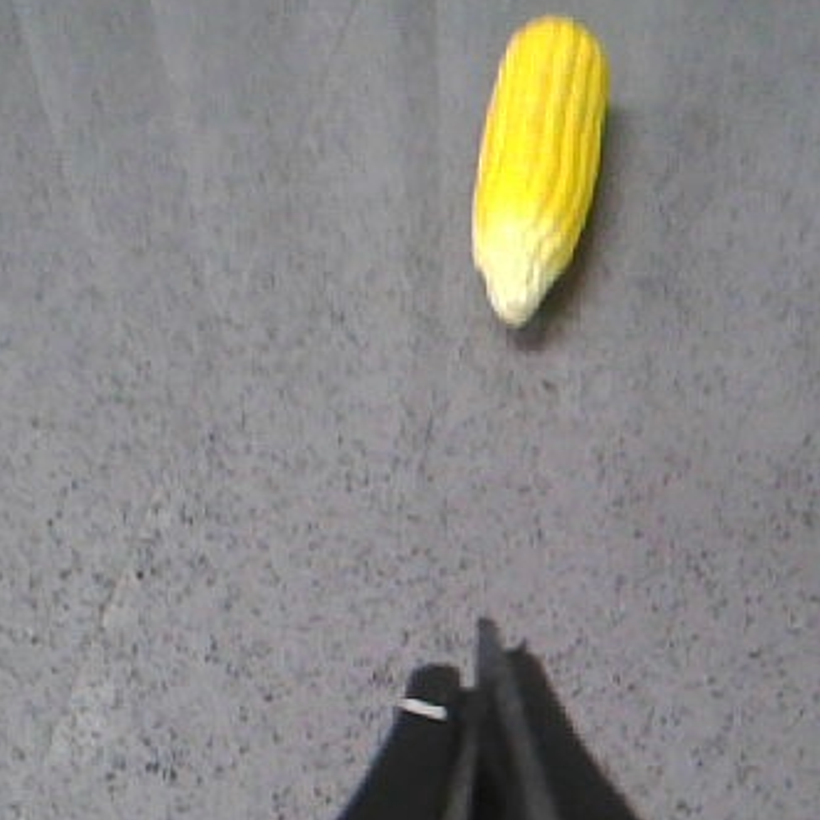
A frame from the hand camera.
Operator: What's the tool-frame vertical offset between the gripper's line and the corn? Answer in a sentence.
Robot: In the gripper frame, the vertical correction needed to align with the corn is 24 mm up.
Operator: Horizontal alignment with the corn requires moving which way, left or right? Answer in a sentence.
Robot: In the photo, the corn is found to the right of the gripper.
Operator: What's the range from the camera to the corn? Answer in a sentence.
Robot: In this image, the depth of the corn is roughly 484 mm.
